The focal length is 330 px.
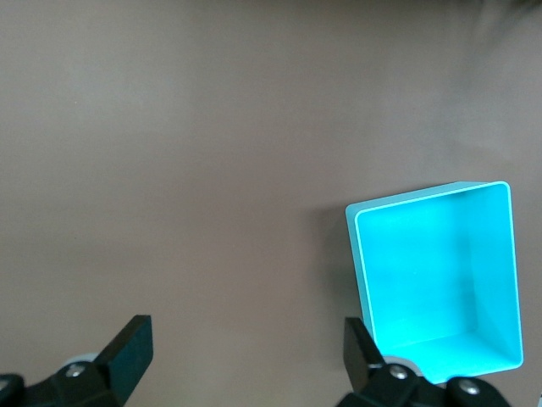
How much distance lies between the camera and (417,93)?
22.01 inches

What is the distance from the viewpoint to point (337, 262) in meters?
0.609

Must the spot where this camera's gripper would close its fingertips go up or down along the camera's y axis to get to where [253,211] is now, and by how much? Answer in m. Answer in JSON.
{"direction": "up", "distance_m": 0.049}

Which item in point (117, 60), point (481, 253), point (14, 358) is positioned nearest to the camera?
point (117, 60)

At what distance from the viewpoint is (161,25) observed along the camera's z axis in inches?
20.79

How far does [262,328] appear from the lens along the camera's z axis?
62.8 centimetres

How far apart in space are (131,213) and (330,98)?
401 millimetres

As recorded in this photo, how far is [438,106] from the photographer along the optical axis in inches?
22.21

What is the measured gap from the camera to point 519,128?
575 mm

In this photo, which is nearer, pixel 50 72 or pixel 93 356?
pixel 50 72

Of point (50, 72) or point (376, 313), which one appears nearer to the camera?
point (50, 72)

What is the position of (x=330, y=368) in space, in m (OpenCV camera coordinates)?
(0.115, 0.324, 0.648)

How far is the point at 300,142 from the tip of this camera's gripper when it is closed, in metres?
0.442

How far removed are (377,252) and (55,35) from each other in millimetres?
659

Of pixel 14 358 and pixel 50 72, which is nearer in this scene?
pixel 50 72

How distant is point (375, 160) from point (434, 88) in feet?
0.511

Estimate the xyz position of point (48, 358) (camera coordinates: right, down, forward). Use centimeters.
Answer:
(-43.2, 29.5, 62.6)

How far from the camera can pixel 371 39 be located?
542 mm

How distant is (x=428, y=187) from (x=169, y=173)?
0.462m

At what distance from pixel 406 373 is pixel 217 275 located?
530 millimetres

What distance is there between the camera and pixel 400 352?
2.072ft

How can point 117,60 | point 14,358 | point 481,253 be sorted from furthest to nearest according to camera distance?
point 14,358, point 481,253, point 117,60

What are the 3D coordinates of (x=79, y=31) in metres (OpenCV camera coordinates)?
(-0.314, -0.281, 0.526)

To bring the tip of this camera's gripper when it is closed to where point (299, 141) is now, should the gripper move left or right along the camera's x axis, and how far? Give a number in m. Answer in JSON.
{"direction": "right", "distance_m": 0.056}

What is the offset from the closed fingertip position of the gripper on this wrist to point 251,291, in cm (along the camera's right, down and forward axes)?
(-3.0, 10.1, 45.0)

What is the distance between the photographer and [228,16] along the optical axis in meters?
0.529

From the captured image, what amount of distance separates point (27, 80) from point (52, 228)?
0.824 ft
